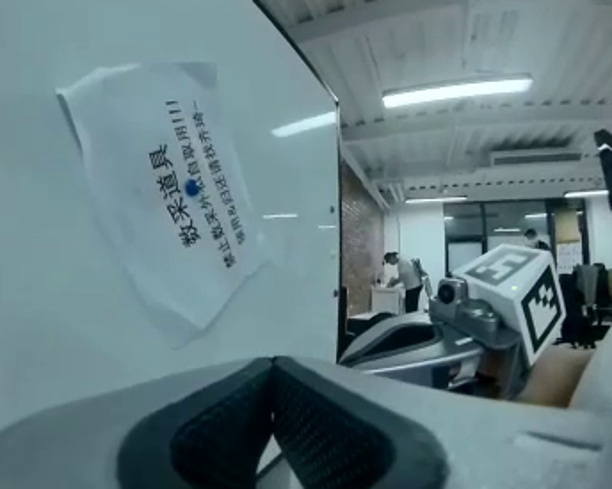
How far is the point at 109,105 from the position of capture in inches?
7.64

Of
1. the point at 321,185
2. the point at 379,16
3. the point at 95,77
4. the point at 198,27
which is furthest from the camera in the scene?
the point at 379,16

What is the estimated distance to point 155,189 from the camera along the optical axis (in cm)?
24.6

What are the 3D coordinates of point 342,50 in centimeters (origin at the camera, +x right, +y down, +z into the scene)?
(34.0, -162.2, 195.9)

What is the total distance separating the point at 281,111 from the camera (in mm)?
481

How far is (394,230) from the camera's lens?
4.744 meters

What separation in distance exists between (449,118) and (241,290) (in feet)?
11.421

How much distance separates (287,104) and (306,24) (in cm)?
173.2

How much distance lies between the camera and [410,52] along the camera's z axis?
1932 millimetres

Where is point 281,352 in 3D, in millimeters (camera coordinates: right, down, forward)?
(-41, 196, 464)

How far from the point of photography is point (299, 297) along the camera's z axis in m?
0.527

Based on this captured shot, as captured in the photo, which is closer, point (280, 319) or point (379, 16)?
point (280, 319)

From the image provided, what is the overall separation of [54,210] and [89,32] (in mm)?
177

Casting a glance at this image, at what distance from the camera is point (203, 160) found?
30.8 cm

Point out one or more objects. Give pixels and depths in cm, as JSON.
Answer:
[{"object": "small blue magnet", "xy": [191, 191], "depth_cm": 29.1}]

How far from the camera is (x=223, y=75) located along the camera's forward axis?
13.20 inches

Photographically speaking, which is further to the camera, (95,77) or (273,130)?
(273,130)

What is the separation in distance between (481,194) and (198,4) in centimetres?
575.4
